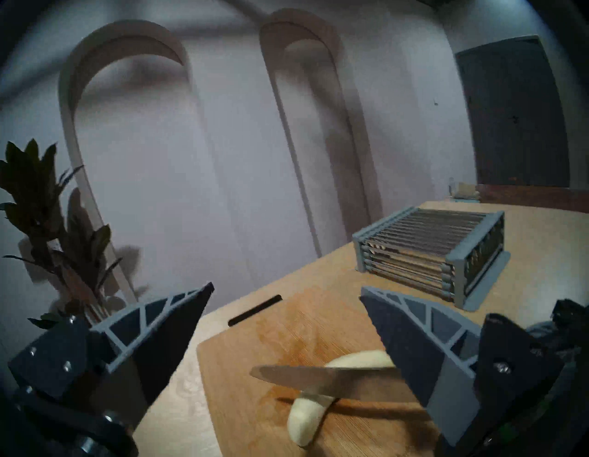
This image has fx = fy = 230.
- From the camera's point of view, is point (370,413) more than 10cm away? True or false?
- True.
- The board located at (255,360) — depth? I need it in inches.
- 12.3in.
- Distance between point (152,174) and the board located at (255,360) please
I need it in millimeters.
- 1435mm.
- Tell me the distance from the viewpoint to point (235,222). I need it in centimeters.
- 156.4cm.
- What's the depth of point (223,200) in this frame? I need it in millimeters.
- 1581mm.
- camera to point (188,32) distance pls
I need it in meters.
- 1.177m.
